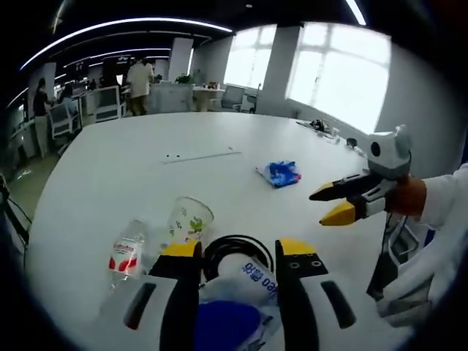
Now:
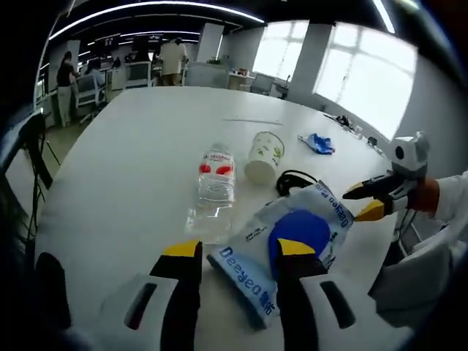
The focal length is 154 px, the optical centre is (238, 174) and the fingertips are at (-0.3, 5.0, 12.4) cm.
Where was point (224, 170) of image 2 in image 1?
[125, 265]
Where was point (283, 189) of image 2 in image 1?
[213, 262]
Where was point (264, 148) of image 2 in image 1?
[176, 225]
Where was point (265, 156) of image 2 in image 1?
[176, 236]
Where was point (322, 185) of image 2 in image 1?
[256, 261]
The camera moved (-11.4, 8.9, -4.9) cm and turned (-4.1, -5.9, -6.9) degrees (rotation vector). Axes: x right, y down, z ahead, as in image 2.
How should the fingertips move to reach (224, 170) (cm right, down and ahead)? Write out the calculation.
Same point in image 1: (125, 265)
Lens distortion: too large to triangulate
Depth: about 19.1 cm
Right of the camera = (x - centre x) * depth / focal length = (224 - 238) * 19.1 / 154 = -1.7 cm
Down from the camera = (y - centre y) * depth / focal length = (170 - 174) * 19.1 / 154 = -0.5 cm
Offset = (right, down, depth) - fingertips = (-1.7, -0.5, 19.1) - (-0.3, 5.0, 12.4) = (-1.4, -5.5, 6.7) cm
Would closing now pinch that exact spot? no
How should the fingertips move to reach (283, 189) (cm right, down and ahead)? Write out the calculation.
Same point in image 1: (213, 262)
Lens distortion: too large to triangulate
Depth: about 25.9 cm
Right of the camera: about 7.7 cm
Down from the camera: about 2.7 cm
Offset = (right, down, depth) - fingertips = (7.7, 2.7, 25.9) - (-0.3, 5.0, 12.4) = (8.0, -2.3, 13.5) cm
Would closing now pinch that exact spot? no
